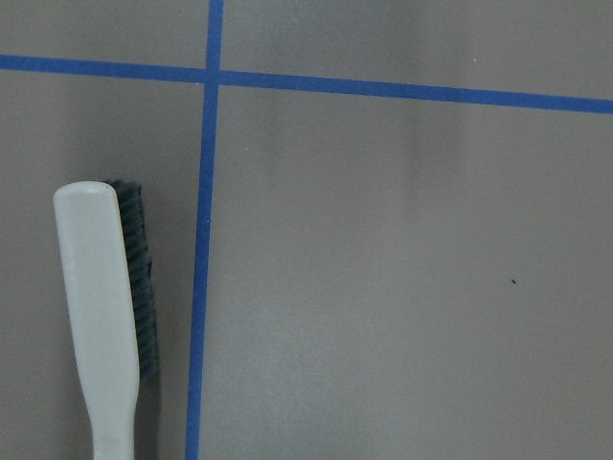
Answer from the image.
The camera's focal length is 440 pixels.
From the viewpoint of this photo, the spot at pixel x=341, y=54 is thirty-two centimetres away.
The image puts the spot at pixel x=107, y=425 at a depth of twenty-eight centimetres.
The camera sees the spot at pixel x=255, y=225 at a depth of thirty-three centimetres.
